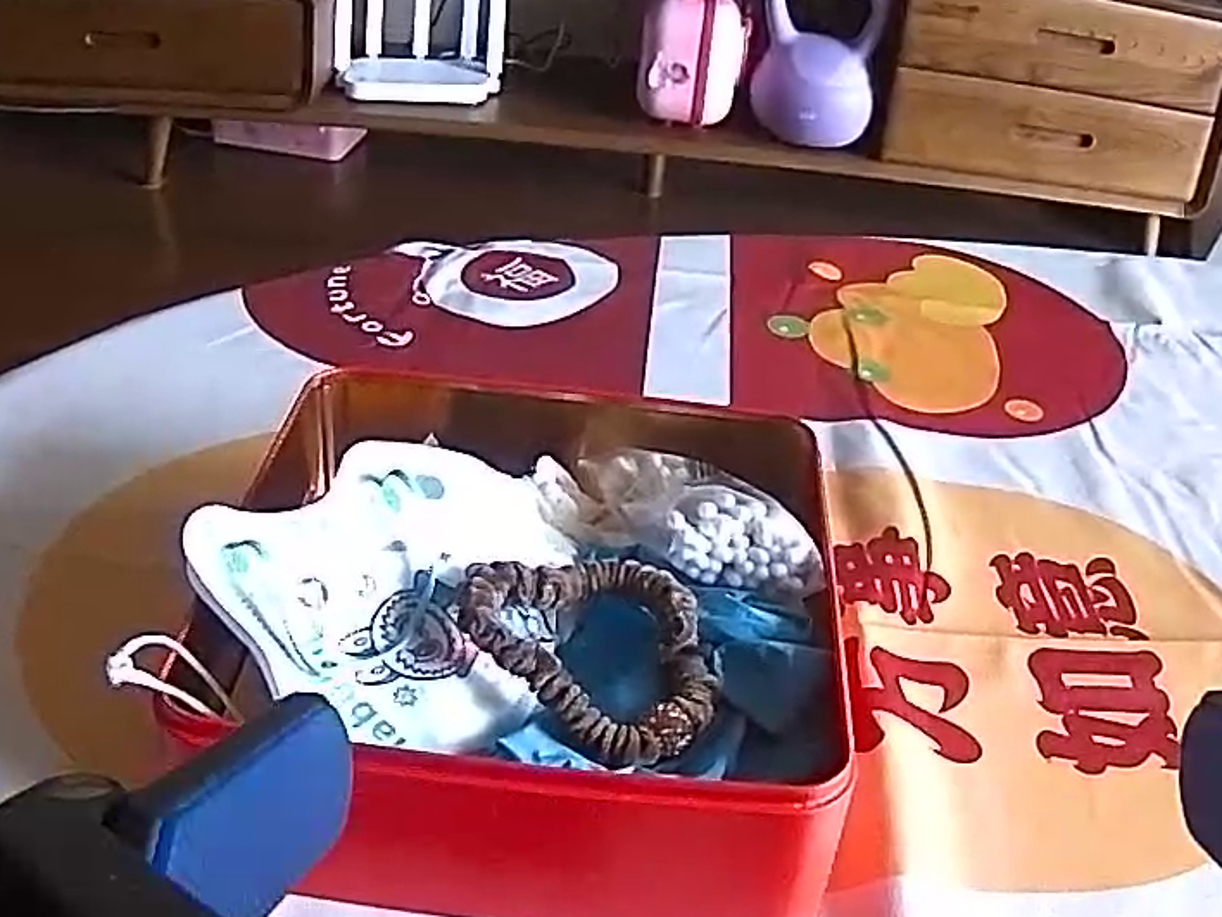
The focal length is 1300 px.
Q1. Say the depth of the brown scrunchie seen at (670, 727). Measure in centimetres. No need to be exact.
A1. ~34 centimetres

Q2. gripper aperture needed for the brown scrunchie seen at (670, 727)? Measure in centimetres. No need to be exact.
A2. ~7 centimetres

